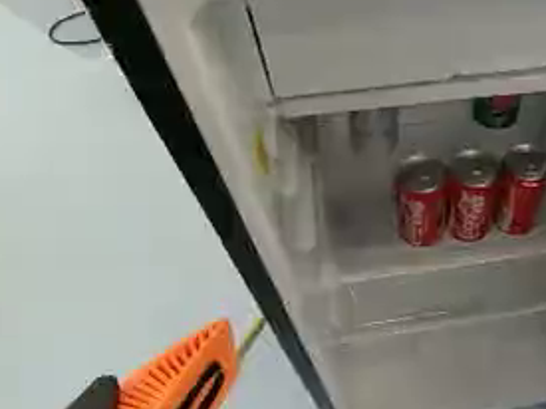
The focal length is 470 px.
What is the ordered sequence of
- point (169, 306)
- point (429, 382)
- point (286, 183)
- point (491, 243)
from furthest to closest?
1. point (169, 306)
2. point (429, 382)
3. point (491, 243)
4. point (286, 183)

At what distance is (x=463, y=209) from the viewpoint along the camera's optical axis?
1.596ft

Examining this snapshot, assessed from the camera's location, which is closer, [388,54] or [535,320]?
[388,54]

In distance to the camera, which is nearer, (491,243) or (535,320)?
(491,243)

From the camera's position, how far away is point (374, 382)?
81.6 centimetres

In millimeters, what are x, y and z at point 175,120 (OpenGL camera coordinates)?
(-45, 42, -267)

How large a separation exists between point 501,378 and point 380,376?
0.22m

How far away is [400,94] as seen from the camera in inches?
13.80

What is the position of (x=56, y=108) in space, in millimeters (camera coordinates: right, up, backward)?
(-557, 257, -1544)

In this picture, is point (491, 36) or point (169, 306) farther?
point (169, 306)

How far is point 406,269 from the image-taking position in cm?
51.9

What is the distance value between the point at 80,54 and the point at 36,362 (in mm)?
1020

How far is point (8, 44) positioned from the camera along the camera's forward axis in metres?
1.81

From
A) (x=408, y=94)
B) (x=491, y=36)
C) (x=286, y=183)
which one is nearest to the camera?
(x=491, y=36)

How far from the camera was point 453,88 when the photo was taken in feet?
1.13

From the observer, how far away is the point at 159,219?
1.19m

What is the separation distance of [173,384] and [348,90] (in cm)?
25.6

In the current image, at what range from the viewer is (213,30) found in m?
0.26

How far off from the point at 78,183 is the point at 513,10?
3.938ft

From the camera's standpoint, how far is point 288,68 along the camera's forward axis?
32.9 centimetres

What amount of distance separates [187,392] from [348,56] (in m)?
0.23

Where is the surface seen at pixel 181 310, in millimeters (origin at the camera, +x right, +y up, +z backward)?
(-168, -211, -1024)

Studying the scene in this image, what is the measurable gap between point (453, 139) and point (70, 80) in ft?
4.19
